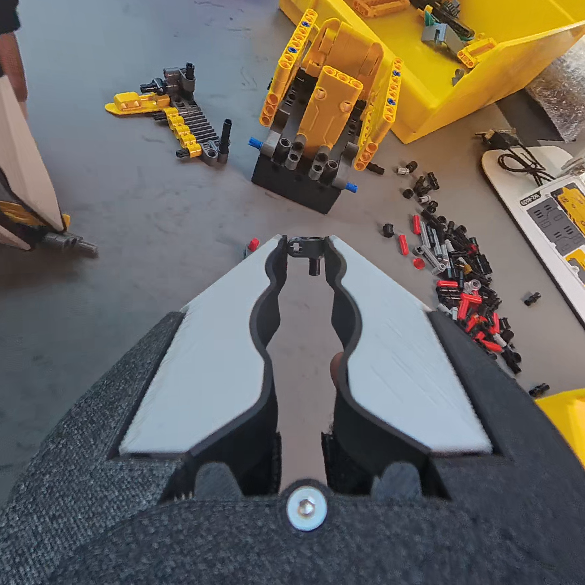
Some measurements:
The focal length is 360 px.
When the spot at pixel x=12, y=244 and the spot at pixel x=262, y=2 are compared by camera distance, the farther is the spot at pixel x=262, y=2.
Measured from the camera, the spot at pixel x=269, y=550 is 5 cm away.
In this image, the depth of the spot at pixel x=449, y=81 is roughly 37 cm.
From where the picture was taken, the spot at pixel x=25, y=347 is about 17 cm away.
The distance from the camera to the spot at pixel x=100, y=349 is 17 cm.
The range from the camera to the spot at pixel x=40, y=143 is 21 cm.
distance from the spot at pixel x=25, y=347 to the spot at pixel x=262, y=2 is roughly 35 cm
